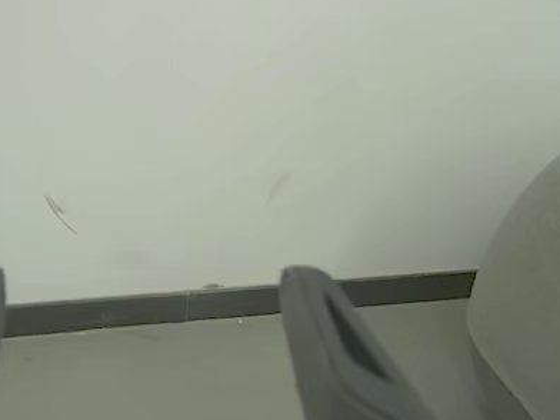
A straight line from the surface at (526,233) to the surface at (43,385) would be 55.1 cm long.
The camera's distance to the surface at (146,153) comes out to 80.3 cm.
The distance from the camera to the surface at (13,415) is 74.2 cm.
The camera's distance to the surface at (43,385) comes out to 79.3 cm.
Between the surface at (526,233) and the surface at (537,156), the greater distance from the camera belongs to the surface at (537,156).
